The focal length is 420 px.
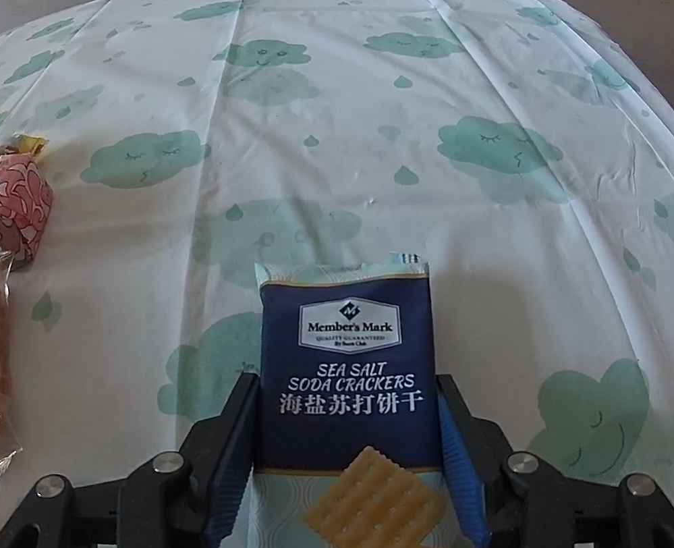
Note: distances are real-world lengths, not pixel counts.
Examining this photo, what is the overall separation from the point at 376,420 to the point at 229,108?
18.3cm

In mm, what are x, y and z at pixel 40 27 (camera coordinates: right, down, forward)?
(-369, -304, 346)

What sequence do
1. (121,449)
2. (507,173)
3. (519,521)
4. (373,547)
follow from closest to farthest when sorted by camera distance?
(519,521), (373,547), (121,449), (507,173)

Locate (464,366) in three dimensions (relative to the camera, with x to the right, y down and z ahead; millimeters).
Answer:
(43, 31, 134)

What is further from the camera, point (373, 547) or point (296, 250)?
point (296, 250)

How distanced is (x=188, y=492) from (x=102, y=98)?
0.848 ft

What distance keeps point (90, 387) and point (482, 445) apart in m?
0.128

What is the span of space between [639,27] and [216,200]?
1543 mm

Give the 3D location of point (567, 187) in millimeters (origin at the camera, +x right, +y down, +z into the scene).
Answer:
(118, -44, 185)

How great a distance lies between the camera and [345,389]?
109 millimetres

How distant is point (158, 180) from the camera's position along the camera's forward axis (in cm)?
18.1

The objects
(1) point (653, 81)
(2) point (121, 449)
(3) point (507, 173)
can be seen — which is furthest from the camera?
(1) point (653, 81)

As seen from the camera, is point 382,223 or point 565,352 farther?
point 382,223

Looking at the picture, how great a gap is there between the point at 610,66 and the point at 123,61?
41.1 cm

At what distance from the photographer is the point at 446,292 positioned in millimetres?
150

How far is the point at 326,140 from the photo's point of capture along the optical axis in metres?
0.197

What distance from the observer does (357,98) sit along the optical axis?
8.61 inches

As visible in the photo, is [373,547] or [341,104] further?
[341,104]

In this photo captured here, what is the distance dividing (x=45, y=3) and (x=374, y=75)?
1246mm

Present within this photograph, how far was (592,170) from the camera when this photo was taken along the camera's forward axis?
195 mm

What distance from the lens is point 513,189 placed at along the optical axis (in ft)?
0.597

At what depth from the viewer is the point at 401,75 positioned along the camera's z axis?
0.237m

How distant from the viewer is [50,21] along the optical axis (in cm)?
35.4
